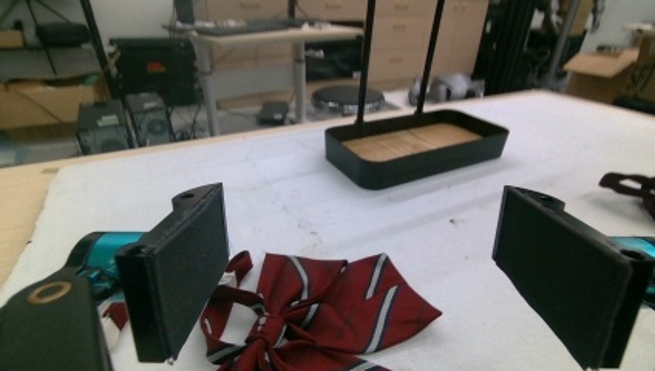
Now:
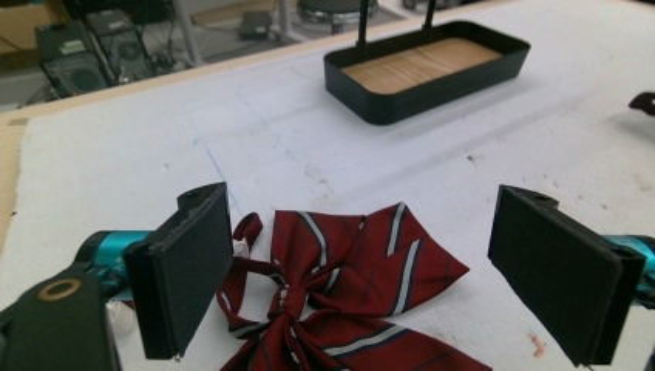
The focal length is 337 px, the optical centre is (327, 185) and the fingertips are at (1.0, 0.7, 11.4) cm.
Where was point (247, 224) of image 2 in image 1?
[238, 260]
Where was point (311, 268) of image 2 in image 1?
[291, 301]
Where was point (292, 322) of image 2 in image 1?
[267, 347]
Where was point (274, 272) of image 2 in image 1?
[257, 303]
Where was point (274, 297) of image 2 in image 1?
[253, 325]
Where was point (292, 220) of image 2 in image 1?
[280, 261]
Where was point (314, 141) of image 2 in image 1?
[310, 199]
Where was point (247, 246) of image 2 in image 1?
[236, 279]
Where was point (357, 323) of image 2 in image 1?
[331, 358]
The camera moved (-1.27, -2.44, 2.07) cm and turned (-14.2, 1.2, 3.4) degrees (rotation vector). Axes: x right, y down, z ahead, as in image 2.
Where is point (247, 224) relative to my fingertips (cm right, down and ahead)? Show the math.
Same point in image 1: (238, 260)
Lens distortion: small
With the camera's turn undone = (238, 260) rotated by (14.2, -1.2, -3.4) degrees = (235, 181)
Disparity in y = 181 - 224 = -43 px
Pixels from centre = 181 - 185 = -4 px
Depth = (focal length * move down - pixels from centre * move ahead) / disparity = (337 * (-2.44) - (-4) * 2.07) / (-43) = (-822.28 - (-8.28)) / (-43) = -814 / (-43) = 18.9 cm
Right of the camera = (x - centre x) * depth / focal length = (247 - 327) * 18.9 / 337 = -4.5 cm
Down from the camera = (y - centre y) * depth / focal length = (224 - 185) * 18.9 / 337 = 2.2 cm
From the fingertips = (right, down, depth) - fingertips = (-4.5, 2.2, 18.9) - (1.0, 0.7, 11.4) = (-5.5, 1.5, 7.5) cm
If I closed now, would that point be between the fingertips? no
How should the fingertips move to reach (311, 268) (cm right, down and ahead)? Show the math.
Same point in image 1: (291, 301)
Lens distortion: small
With the camera's turn undone = (291, 301) rotated by (14.2, -1.2, -3.4) degrees = (290, 215)
Disparity in y = 215 - 268 = -53 px
Pixels from centre = 215 - 185 = 30 px
Depth = (focal length * move down - pixels from centre * move ahead) / disparity = (337 * (-2.44) - 30 * 2.07) / (-53) = (-822.28 - 62.1) / (-53) = -884.38 / (-53) = 16.7 cm
Right of the camera = (x - centre x) * depth / focal length = (311 - 327) * 16.7 / 337 = -0.8 cm
Down from the camera = (y - centre y) * depth / focal length = (268 - 185) * 16.7 / 337 = 4.1 cm
From the fingertips = (right, down, depth) - fingertips = (-0.8, 4.1, 16.7) - (1.0, 0.7, 11.4) = (-1.8, 3.4, 5.3) cm
If I closed now, would that point be between the fingertips? no
